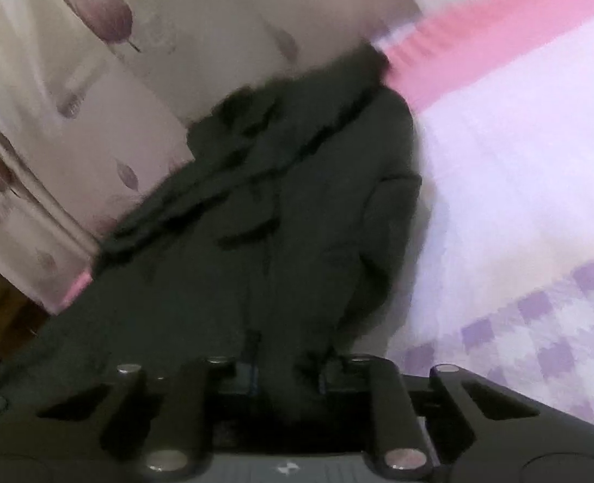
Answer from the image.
Operator: Does the gap between the lens and the surface at [535, 305] exceed 300 millimetres?
Robot: No
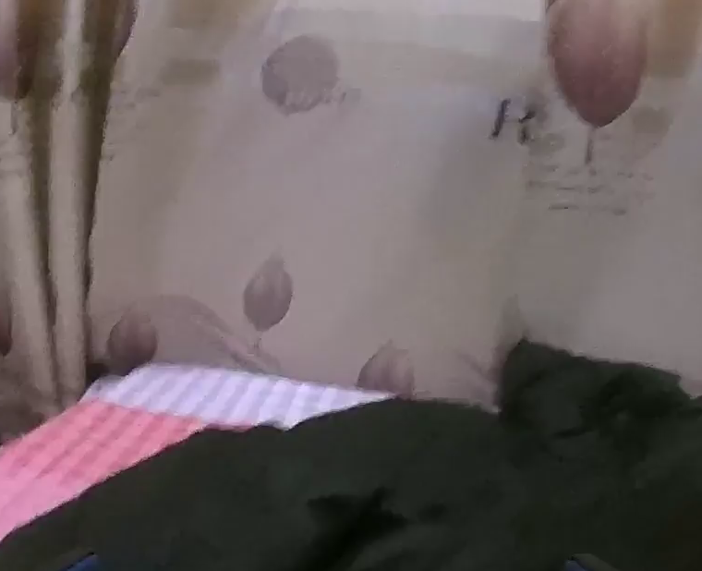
Operator: Does the gap between the lens and the surface at [476, 327] exceed 1600 millimetres?
Robot: No
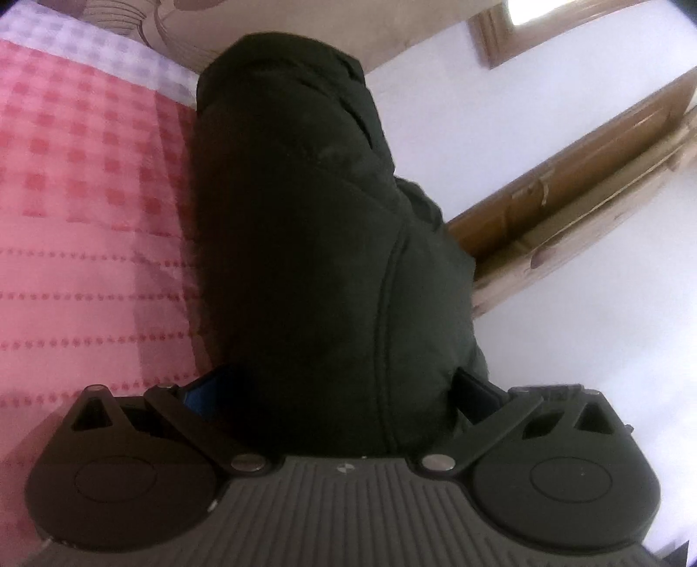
Operator: Does the gap between the lens and the surface at [268, 293] exceed 100 millimetres?
Robot: Yes
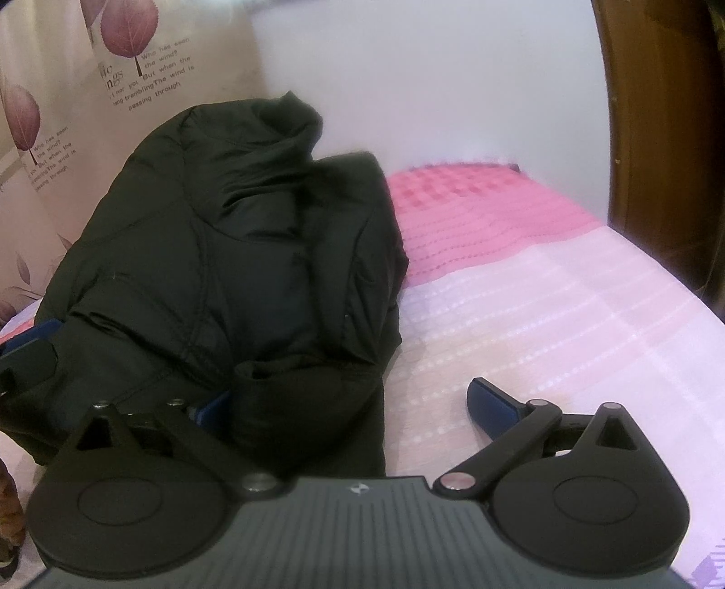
Operator: Does the gap between the lens and the surface at [587, 258] exceed 400 millimetres?
Robot: No
